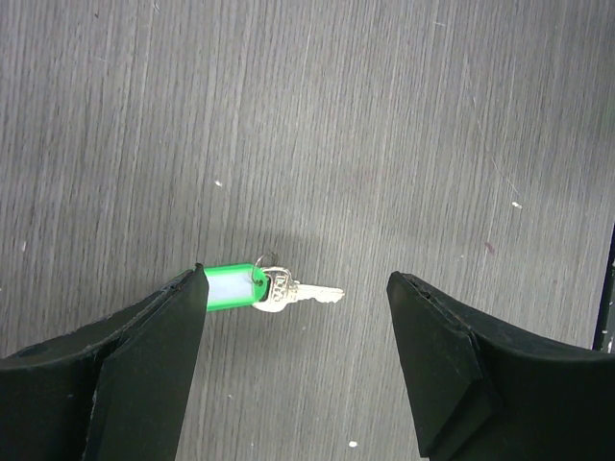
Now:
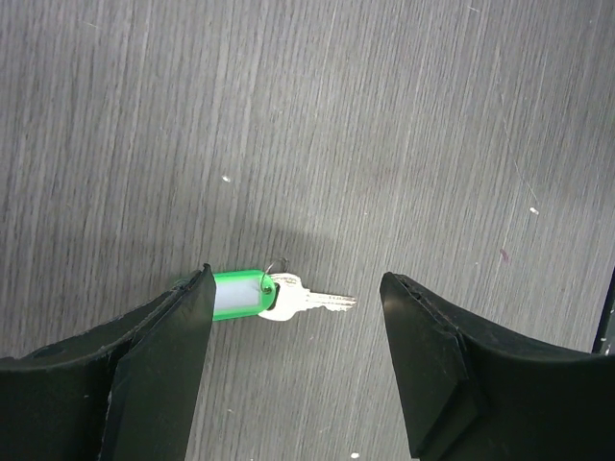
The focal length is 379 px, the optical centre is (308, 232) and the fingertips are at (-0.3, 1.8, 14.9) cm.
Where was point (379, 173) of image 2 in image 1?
[359, 174]
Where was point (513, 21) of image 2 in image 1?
[479, 31]
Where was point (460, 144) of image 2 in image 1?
[436, 145]
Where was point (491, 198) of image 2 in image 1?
[471, 194]
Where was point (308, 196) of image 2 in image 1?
[294, 196]
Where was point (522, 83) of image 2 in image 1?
[493, 86]
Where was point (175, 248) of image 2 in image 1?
[175, 245]
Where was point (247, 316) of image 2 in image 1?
[242, 306]
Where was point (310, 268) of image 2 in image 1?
[299, 262]
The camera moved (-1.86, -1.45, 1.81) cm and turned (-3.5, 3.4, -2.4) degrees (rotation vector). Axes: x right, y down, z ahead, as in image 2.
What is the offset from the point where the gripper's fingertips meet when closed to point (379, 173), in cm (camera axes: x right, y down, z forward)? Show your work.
Same point in image 1: (359, 174)
Lens distortion: small
Without the rotation = (359, 174) rotated by (3.5, -3.4, 2.4) degrees = (340, 152)
Parallax in x = 340 - 379 = -39 px
Pixels from centre = 340 - 308 = 32 px
Depth = (focal length * move right - pixels from centre * move ahead) / parallax = (379 * (-1.86) - 32 * 1.81) / (-39) = (-704.94 - 57.92) / (-39) = -762.86 / (-39) = 19.6 cm
Right of the camera = (x - centre x) * depth / focal length = (379 - 308) * 19.6 / 379 = 3.7 cm
Down from the camera = (y - centre y) * depth / focal length = (173 - 232) * 19.6 / 379 = -3.1 cm
Offset = (right, down, depth) - fingertips = (3.7, -3.1, 19.6) - (-0.3, 1.8, 14.9) = (4.0, -4.9, 4.7) cm
If I closed now, would that point be between the fingertips? no
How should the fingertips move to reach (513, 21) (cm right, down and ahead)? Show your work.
Same point in image 1: (479, 31)
Lens distortion: small
Without the rotation = (479, 31) rotated by (3.5, -3.4, 2.4) degrees = (467, 13)
Parallax in x = 467 - 513 = -46 px
Pixels from centre = 467 - 308 = 159 px
Depth = (focal length * move right - pixels from centre * move ahead) / parallax = (379 * (-1.86) - 159 * 1.81) / (-46) = (-704.94 - 287.79) / (-46) = -992.73 / (-46) = 21.6 cm
Right of the camera: about 11.9 cm
Down from the camera: about -12.2 cm
Offset = (right, down, depth) - fingertips = (11.9, -12.2, 21.6) - (-0.3, 1.8, 14.9) = (12.2, -14.0, 6.7) cm
If I closed now, would that point be between the fingertips? no
